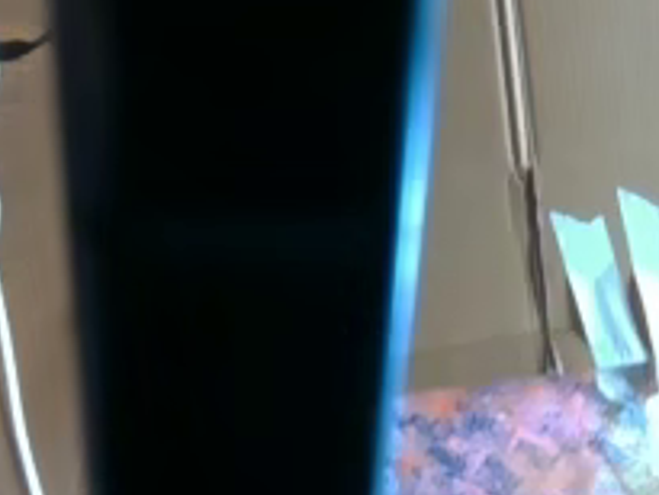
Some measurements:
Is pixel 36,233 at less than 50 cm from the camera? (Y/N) N
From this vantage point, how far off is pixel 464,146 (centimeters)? 107.1 cm
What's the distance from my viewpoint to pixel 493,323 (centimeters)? 112.4 cm
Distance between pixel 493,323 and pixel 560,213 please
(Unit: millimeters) 134 mm
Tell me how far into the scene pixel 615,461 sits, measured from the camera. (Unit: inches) 46.2 in
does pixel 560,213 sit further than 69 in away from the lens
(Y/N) N
